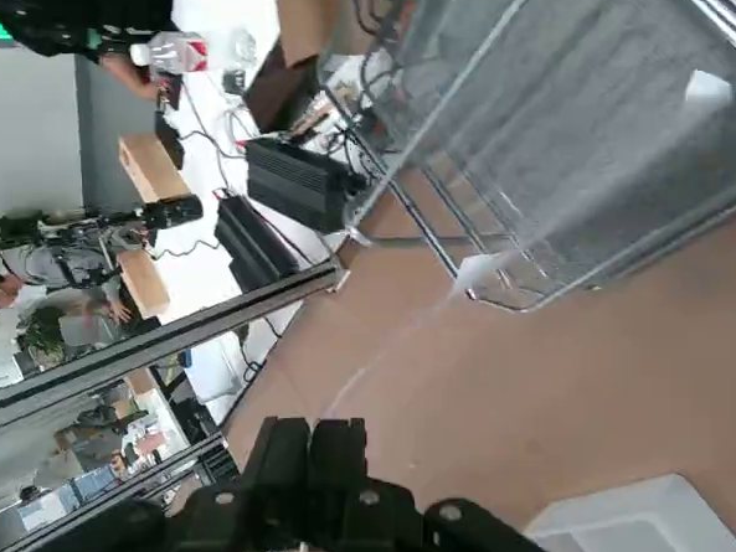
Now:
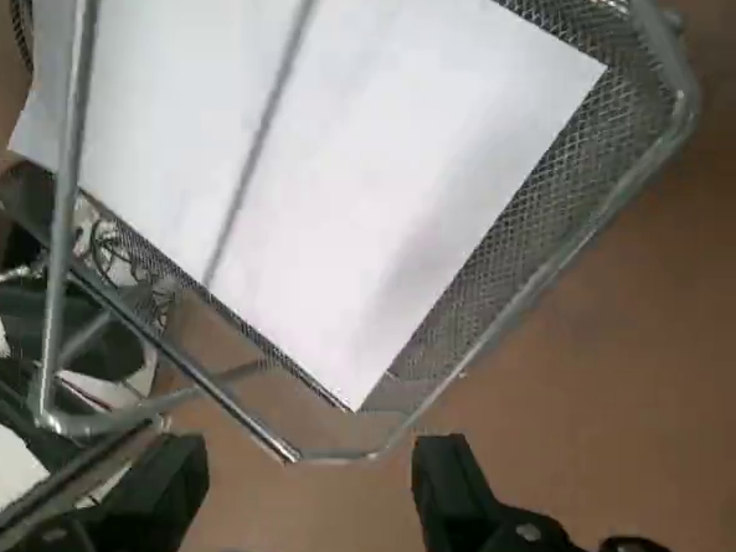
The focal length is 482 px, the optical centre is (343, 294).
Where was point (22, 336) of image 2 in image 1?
[261, 184]
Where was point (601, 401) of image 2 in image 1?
[696, 338]
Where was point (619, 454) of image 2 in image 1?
[695, 381]
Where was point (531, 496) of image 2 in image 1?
[614, 396]
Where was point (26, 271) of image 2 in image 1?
[276, 135]
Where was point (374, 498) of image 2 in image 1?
[490, 368]
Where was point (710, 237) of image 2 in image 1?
out of view
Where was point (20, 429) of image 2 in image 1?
[234, 252]
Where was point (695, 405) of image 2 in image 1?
out of view
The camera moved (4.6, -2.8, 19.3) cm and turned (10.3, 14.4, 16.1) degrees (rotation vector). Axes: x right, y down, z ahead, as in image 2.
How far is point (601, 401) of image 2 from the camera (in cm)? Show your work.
In image 1: (696, 338)
Lens distortion: small
With the camera's turn undone = (696, 338) rotated by (-10.3, -14.4, -16.1) degrees = (550, 342)
Shift in y = 342 - 401 = -59 px
Pixels from centre = 342 - 294 = 48 px
Depth = (focal length * move down - pixels from centre * move ahead) / shift = (482 * (-2.8) - 48 * 19.3) / (-59) = (-1349.6 - 926.4) / (-59) = -2276 / (-59) = 38.6 cm
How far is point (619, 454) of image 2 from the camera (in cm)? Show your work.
In image 1: (695, 381)
Lens distortion: small
With the camera's turn undone = (695, 381) rotated by (-10.3, -14.4, -16.1) degrees = (563, 378)
Shift in y = 378 - 454 = -76 px
Pixels from centre = 378 - 294 = 84 px
Depth = (focal length * move down - pixels from centre * move ahead) / shift = (482 * (-2.8) - 84 * 19.3) / (-76) = (-1349.6 - 1621.2) / (-76) = -2970.8 / (-76) = 39.1 cm
